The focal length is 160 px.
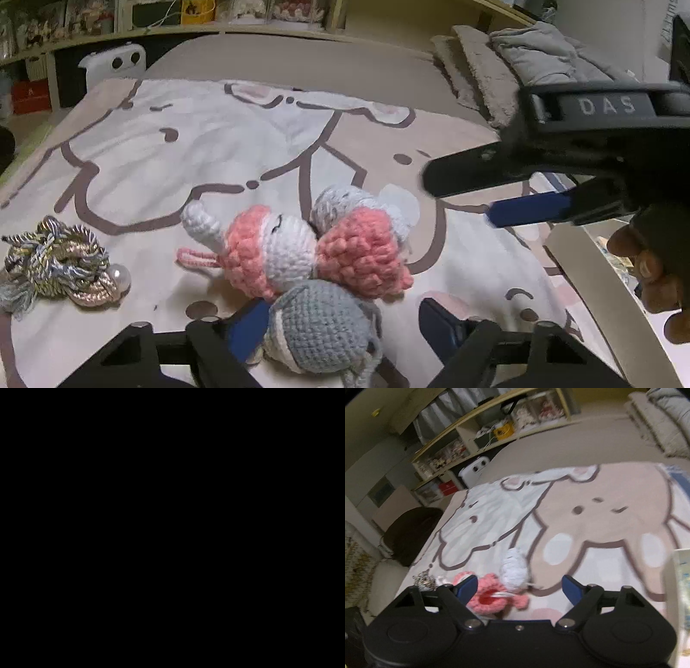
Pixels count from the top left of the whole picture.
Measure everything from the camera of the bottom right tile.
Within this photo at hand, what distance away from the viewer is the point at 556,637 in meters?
0.048

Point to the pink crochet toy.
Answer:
[493,598]

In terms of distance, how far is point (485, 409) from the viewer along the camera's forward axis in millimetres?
721

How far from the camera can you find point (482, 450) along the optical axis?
38.99 inches

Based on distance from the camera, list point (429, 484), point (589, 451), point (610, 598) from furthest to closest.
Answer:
point (429, 484)
point (589, 451)
point (610, 598)

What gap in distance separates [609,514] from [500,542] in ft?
0.758

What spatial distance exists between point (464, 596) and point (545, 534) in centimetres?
22.3

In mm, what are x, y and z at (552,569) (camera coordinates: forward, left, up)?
(252, -51, -52)

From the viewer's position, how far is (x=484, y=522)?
0.410 metres

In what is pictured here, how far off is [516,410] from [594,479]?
815mm

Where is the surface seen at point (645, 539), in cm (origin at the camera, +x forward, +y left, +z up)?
(20.6, -20.4, -0.4)

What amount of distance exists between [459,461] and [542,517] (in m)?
1.091

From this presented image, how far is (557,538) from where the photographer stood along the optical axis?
0.286m

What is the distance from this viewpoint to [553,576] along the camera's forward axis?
24.4 centimetres

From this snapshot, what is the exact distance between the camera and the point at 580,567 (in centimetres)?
23.4

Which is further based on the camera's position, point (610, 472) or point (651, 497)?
point (610, 472)

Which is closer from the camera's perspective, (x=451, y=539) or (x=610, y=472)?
(x=610, y=472)

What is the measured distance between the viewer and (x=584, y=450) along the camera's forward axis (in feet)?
1.590
